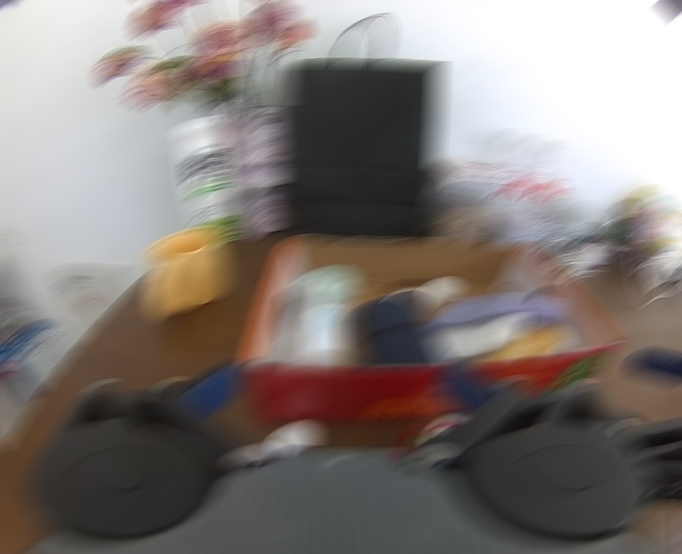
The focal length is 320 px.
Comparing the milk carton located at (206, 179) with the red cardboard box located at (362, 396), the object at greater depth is the milk carton.
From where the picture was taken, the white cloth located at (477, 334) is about 27.6 centimetres away.
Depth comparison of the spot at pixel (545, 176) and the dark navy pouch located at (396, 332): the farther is the spot at pixel (545, 176).
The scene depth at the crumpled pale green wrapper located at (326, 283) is 33.5 centimetres.
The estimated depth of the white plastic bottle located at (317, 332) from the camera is 25.0 centimetres.
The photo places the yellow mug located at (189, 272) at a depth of 36.3 centimetres.
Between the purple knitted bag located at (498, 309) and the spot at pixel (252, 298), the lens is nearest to the purple knitted bag located at (498, 309).
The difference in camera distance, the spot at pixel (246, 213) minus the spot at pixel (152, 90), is 22.4 centimetres.
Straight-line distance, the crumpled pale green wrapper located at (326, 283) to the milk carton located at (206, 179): 32.6 centimetres.
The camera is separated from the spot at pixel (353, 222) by 57.0 centimetres.
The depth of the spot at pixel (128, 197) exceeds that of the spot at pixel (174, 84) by 29.0 centimetres.
